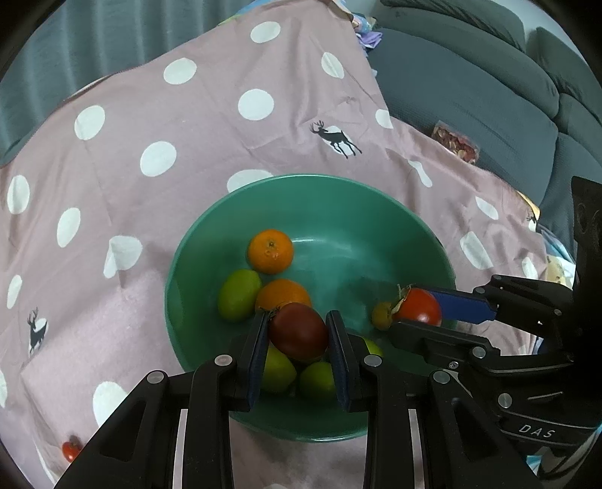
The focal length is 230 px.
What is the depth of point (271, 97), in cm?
35.6
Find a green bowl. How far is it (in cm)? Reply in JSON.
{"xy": [358, 242], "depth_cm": 23.6}
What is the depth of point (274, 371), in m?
0.148
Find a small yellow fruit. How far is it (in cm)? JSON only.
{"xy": [381, 318], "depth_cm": 18.9}
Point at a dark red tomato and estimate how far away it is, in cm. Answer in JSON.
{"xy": [297, 331], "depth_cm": 10.2}
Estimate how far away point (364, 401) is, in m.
0.064
